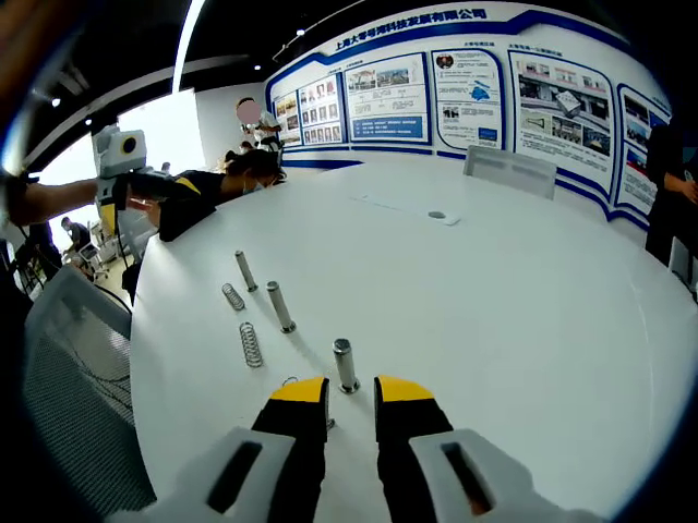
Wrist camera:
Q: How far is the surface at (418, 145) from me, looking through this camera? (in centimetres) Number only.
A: 209.1
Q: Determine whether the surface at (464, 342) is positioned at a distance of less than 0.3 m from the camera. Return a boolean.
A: true
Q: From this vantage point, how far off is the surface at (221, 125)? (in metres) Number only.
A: 3.284
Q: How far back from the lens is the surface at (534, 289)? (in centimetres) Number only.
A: 24.1
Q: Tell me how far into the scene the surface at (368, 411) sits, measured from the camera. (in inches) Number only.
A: 5.9
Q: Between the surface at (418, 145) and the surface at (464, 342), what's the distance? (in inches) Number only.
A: 94.9
